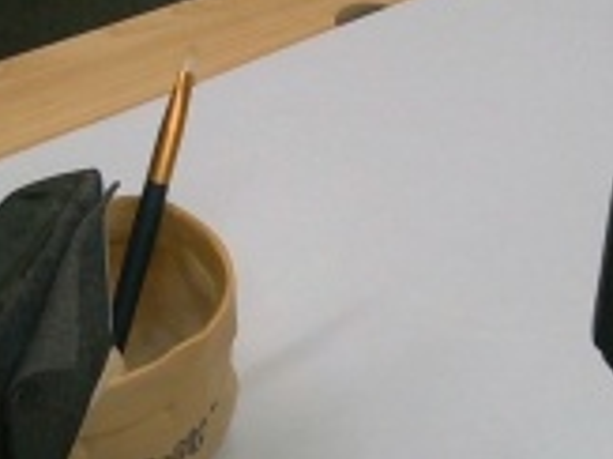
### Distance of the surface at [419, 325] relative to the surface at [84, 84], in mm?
237 millimeters

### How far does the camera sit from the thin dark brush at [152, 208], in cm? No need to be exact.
25 centimeters

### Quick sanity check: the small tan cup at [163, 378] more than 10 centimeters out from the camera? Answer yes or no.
yes

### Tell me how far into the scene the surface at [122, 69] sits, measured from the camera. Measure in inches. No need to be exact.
18 inches

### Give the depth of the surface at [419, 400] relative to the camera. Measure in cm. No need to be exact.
30 centimeters

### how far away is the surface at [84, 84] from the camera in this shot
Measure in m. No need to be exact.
0.45 meters

